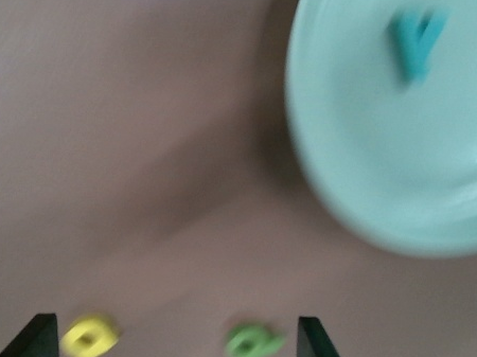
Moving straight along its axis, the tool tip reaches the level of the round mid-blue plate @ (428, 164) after 67 millimetres.
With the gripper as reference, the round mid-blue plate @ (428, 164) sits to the right.
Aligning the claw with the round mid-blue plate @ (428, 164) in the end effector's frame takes 133 millimetres to the right and 59 millimetres up.
